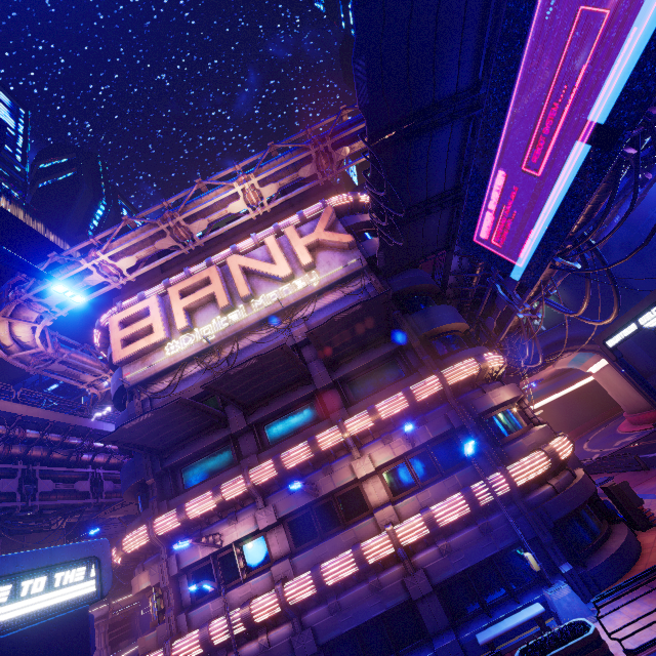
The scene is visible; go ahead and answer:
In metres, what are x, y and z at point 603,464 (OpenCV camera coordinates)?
(26.29, 13.07, 31.33)

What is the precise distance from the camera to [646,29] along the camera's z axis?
24.1 ft

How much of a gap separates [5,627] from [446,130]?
1630 cm

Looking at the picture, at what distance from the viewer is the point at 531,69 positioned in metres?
9.48

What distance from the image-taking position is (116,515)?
2322cm

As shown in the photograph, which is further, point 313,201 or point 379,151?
point 313,201

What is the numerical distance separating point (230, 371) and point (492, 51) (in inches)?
565

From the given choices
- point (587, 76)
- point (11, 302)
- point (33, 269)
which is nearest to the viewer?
point (33, 269)

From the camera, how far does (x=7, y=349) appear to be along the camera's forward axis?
22250 mm

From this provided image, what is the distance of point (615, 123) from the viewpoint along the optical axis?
8914mm

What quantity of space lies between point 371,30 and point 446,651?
66.0 ft

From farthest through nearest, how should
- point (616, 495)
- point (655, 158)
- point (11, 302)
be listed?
point (11, 302) → point (616, 495) → point (655, 158)

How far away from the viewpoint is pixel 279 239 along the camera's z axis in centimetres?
2094

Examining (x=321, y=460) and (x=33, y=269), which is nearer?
(x=33, y=269)

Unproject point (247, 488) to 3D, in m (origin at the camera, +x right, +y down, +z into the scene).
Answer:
(-3.69, 7.36, 15.04)

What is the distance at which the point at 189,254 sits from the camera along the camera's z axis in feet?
86.7

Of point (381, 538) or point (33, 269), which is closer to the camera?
point (33, 269)

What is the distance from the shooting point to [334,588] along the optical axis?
13562 millimetres

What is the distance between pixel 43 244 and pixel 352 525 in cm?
8577

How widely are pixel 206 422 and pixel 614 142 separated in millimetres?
19188

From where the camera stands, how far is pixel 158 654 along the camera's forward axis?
43.0 feet

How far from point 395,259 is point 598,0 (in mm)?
11271

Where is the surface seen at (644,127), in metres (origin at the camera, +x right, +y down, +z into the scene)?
(8.44, -5.35, 8.76)
